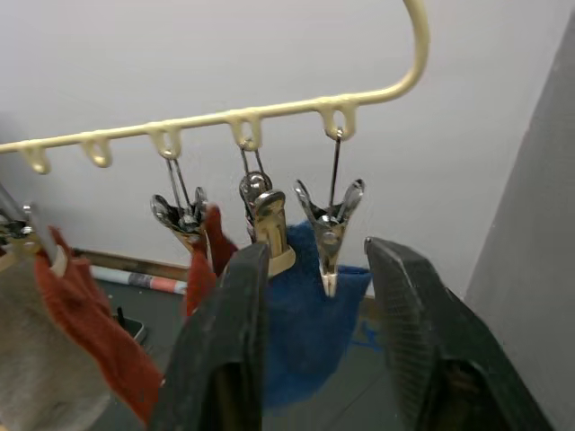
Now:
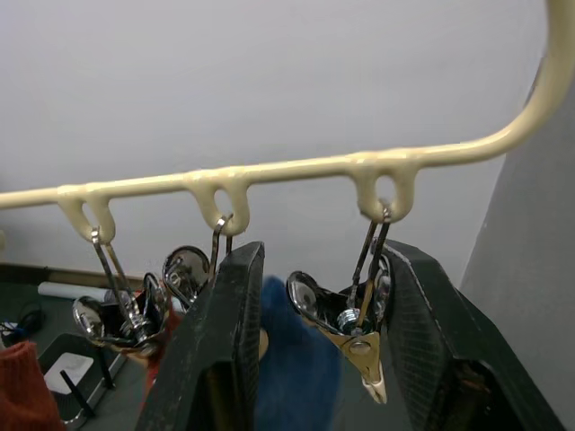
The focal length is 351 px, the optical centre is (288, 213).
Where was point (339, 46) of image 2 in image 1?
[356, 48]
